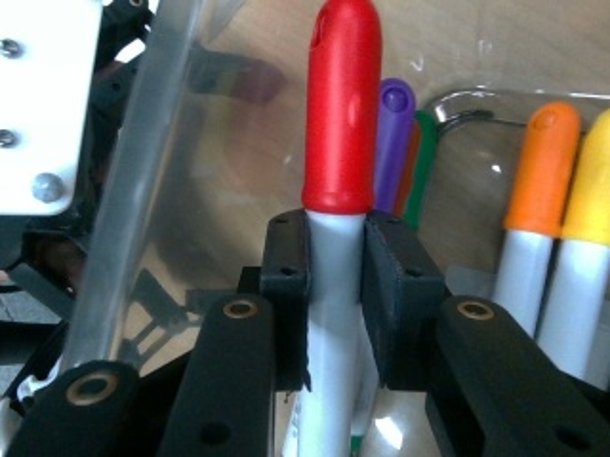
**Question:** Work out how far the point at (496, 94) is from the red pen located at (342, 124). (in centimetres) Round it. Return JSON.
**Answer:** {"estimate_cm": 11}

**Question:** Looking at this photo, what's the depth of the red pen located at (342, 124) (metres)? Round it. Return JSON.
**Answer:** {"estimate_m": 0.09}

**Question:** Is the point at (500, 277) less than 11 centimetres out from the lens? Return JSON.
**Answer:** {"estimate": false}

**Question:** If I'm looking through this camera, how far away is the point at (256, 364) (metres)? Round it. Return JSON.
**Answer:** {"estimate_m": 0.06}

